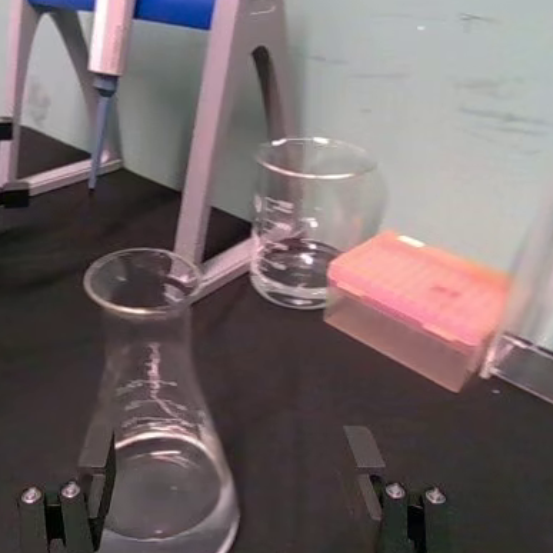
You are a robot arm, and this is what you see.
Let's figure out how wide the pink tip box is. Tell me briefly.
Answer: Probably around 4.6 inches.
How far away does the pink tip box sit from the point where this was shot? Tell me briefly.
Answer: Maybe 14.8 inches.
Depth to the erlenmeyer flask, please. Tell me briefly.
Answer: About 8.9 inches from the camera.
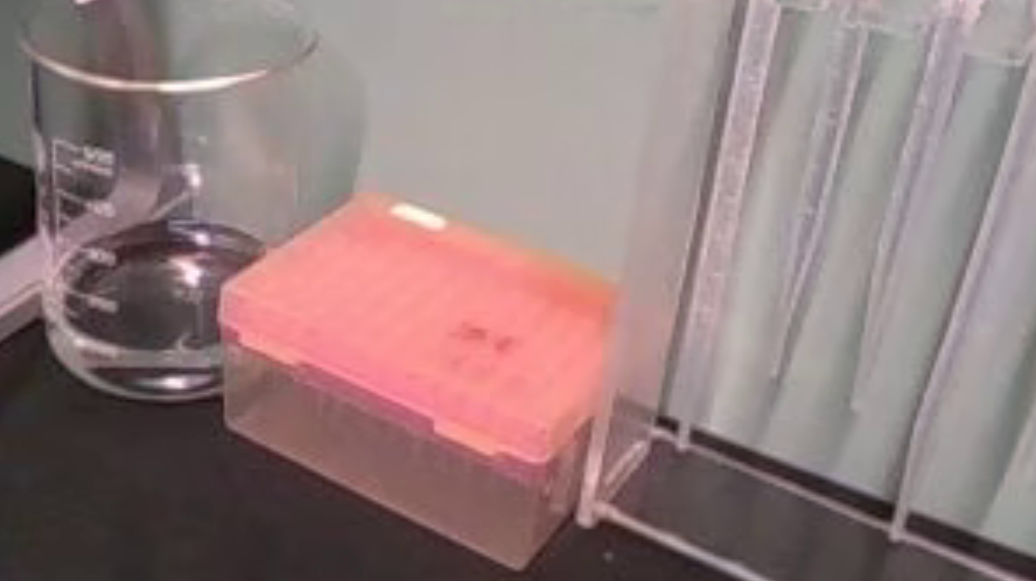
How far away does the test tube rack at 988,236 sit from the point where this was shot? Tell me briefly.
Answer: Maybe 15.1 inches.
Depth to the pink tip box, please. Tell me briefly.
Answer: About 15.7 inches from the camera.
